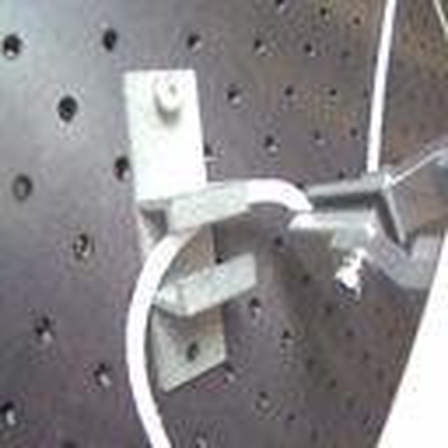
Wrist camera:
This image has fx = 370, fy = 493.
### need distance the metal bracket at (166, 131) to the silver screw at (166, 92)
Approximately 0.011 m.

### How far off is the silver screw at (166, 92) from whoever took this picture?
Approximately 0.126 m.

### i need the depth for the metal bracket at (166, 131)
Approximately 0.132 m.

